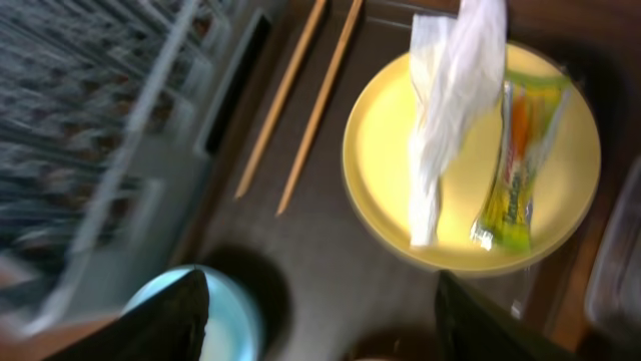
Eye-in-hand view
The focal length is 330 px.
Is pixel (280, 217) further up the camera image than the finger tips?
Yes.
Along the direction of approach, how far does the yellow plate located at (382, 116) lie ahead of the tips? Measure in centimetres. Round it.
About 21 centimetres.
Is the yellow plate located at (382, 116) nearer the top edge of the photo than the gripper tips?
Yes.
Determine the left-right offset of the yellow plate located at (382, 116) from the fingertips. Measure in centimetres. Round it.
Right by 6 centimetres.
